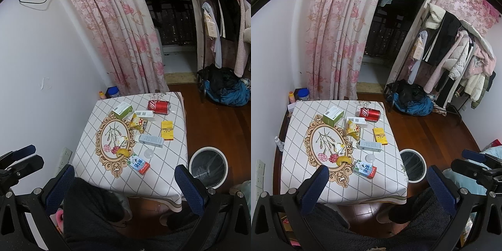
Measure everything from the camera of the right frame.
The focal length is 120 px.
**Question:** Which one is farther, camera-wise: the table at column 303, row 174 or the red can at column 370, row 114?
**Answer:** the red can

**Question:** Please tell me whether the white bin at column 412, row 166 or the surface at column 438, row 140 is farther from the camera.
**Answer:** the surface at column 438, row 140

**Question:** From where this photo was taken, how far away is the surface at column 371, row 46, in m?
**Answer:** approx. 2.274 metres

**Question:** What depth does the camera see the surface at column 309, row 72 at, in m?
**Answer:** approx. 0.907 metres

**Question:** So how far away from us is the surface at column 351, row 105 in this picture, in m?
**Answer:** approx. 0.699 metres

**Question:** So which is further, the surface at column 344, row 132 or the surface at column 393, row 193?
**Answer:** the surface at column 344, row 132

